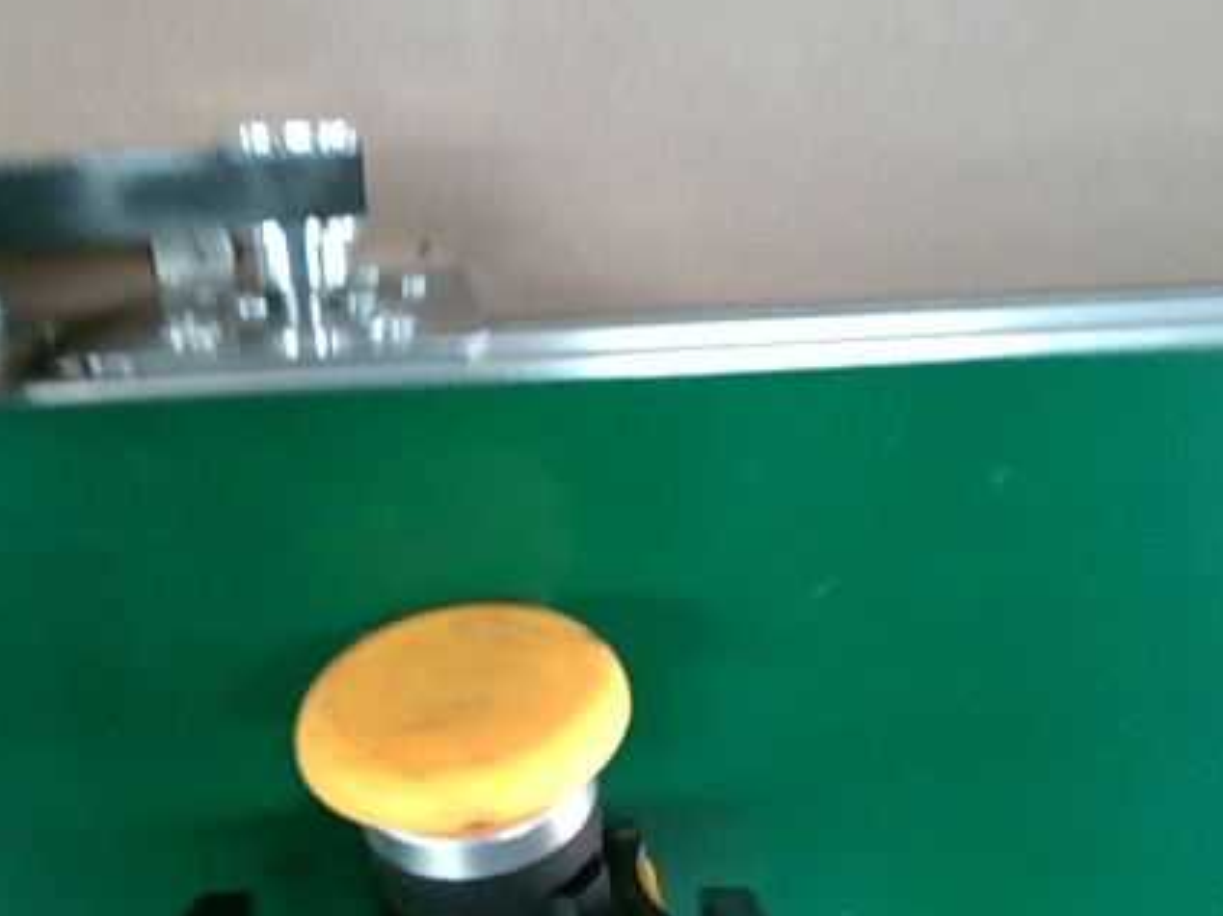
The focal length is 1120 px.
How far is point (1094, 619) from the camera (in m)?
0.159
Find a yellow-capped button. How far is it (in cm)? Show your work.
Location: (461, 720)
Opposite edges: (299, 720), (628, 720)
Apparent size = 628 - 299 = 329 px
True size: about 4.1 cm
Distance from the camera = focal length * true size / apparent size = 1120 * 4.1 / 329 = 14.0 cm
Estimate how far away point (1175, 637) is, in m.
0.162
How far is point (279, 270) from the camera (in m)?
0.159
